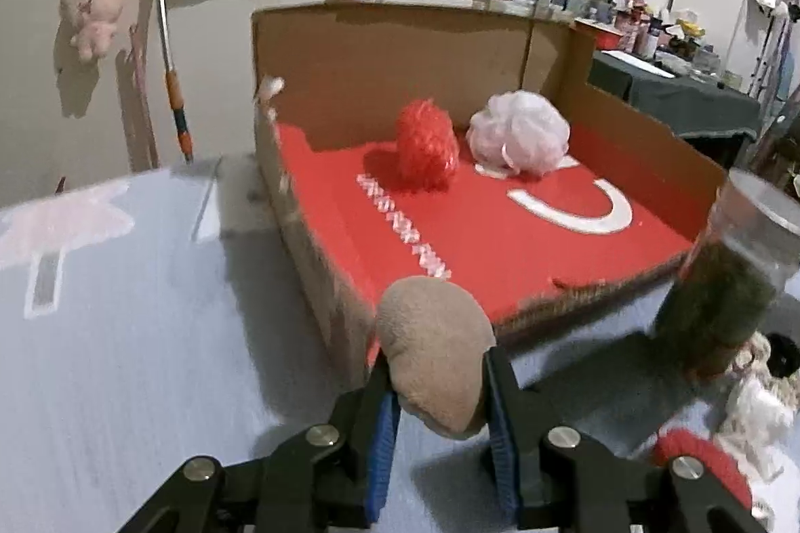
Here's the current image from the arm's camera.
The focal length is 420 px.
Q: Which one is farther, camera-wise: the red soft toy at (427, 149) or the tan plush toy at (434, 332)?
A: The red soft toy
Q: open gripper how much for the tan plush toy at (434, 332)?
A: 27 millimetres
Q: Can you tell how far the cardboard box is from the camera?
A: 293 millimetres
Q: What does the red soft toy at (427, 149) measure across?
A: 50 millimetres
